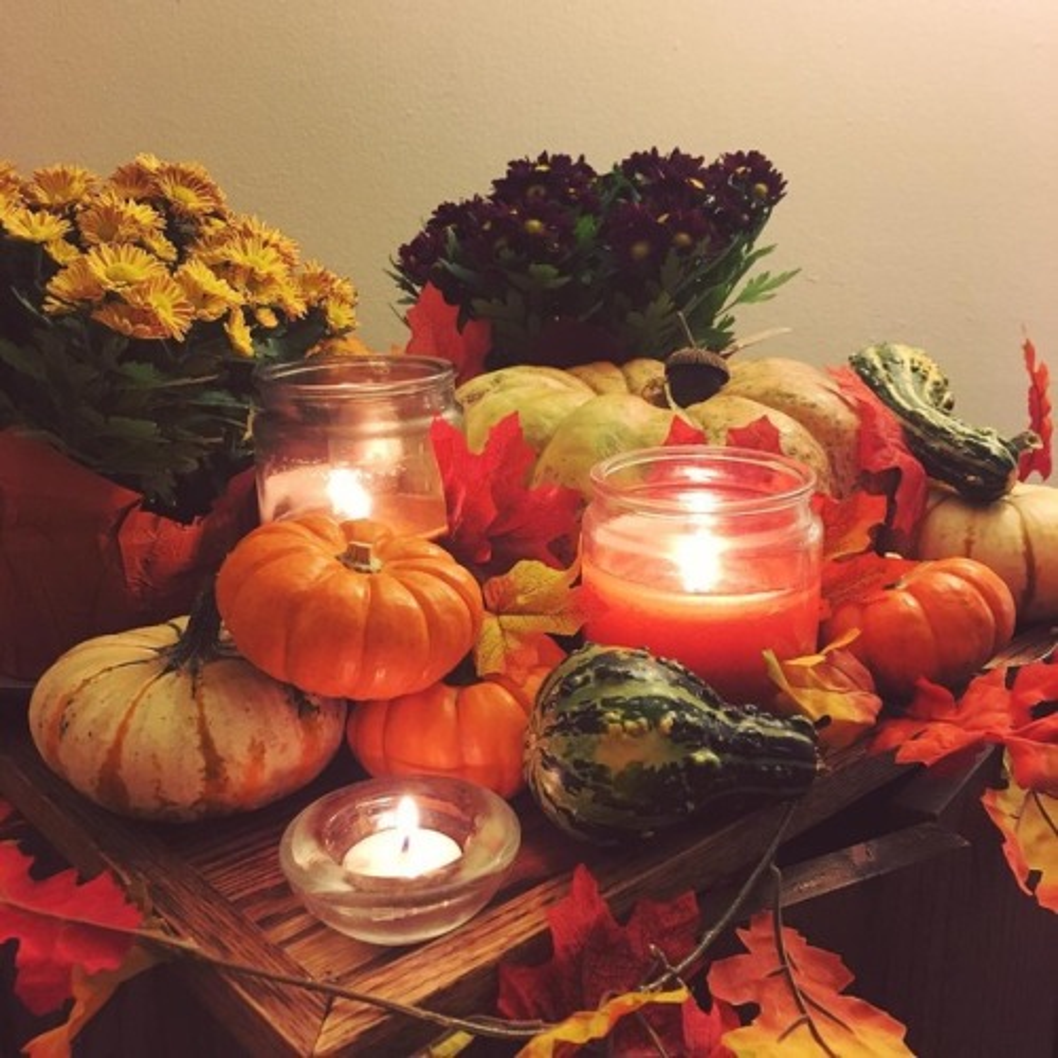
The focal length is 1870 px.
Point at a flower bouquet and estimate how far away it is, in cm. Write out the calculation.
Pixel: (597, 259)
Edge pixels: (403, 288), (762, 229)
Apparent span = √((762 - 403)² + (288 - 229)²) = 364 px
Actual span ≈ 17.4 cm
Depth = focal length × actual span / apparent span = 1870 × 17.4 / 364 = 89.4 cm
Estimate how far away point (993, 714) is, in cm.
68.3
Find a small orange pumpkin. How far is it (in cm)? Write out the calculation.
Pixel: (348, 606)
Edge pixels: (216, 585), (479, 627)
Apparent span = √((479 - 216)² + (627 - 585)²) = 266 px
Actual span ≈ 9.0 cm
Depth = focal length × actual span / apparent span = 1870 × 9.0 / 266 = 63.3 cm
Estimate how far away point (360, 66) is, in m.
1.041
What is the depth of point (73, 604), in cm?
72.3
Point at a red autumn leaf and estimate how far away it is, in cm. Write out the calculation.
Pixel: (887, 458)
Edge pixels: (847, 367), (913, 534)
Apparent span = √((913 - 847)² + (534 - 367)²) = 180 px
Actual span ≈ 7.9 cm
Depth = focal length × actual span / apparent span = 1870 × 7.9 / 180 = 82.1 cm
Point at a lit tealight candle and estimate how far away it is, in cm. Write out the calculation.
Pixel: (403, 847)
Edge pixels: (343, 858), (458, 843)
Apparent span = √((458 - 343)² + (858 - 843)²) = 116 px
Actual span ≈ 3.7 cm
Depth = focal length × actual span / apparent span = 1870 × 3.7 / 116 = 59.6 cm
